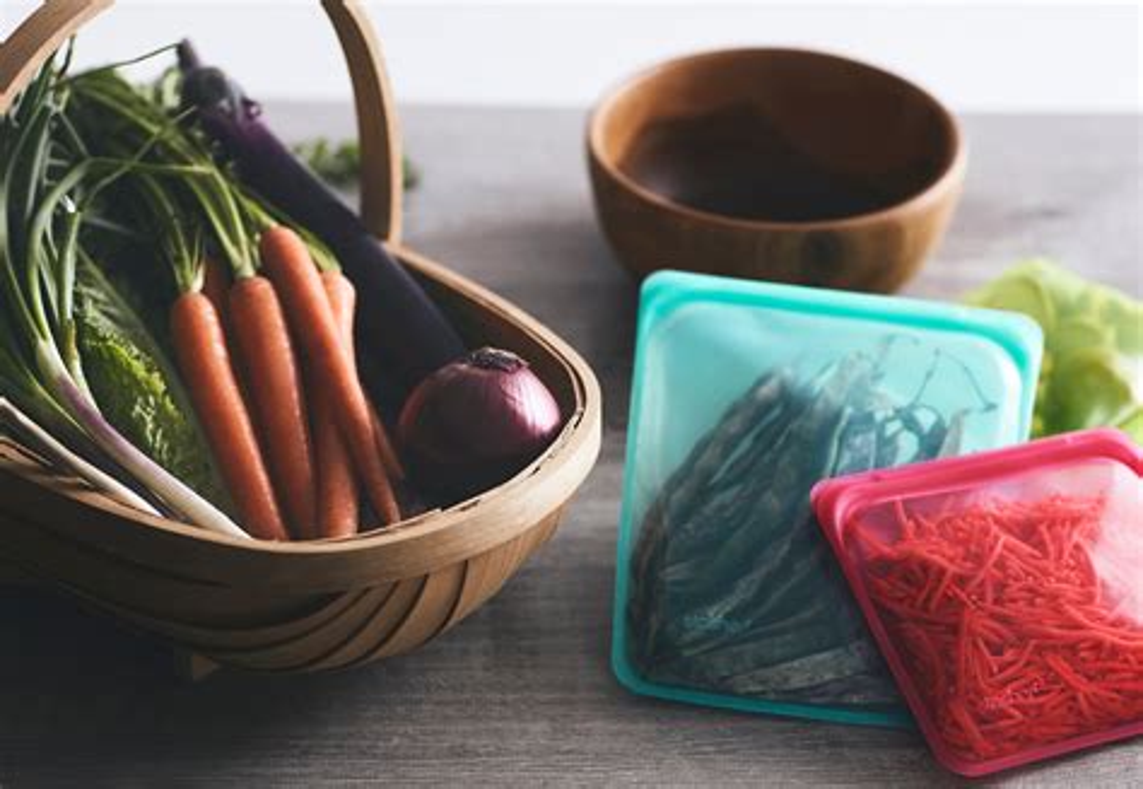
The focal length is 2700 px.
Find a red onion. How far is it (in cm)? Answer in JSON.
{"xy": [476, 423], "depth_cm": 117.9}
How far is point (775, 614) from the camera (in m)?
1.211
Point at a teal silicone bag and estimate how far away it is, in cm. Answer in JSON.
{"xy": [758, 476], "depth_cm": 123.2}
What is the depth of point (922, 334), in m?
1.246
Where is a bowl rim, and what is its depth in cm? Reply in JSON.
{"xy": [804, 225], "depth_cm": 135.0}
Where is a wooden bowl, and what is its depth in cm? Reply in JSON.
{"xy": [772, 170], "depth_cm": 150.1}
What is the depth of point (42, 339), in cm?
116.8
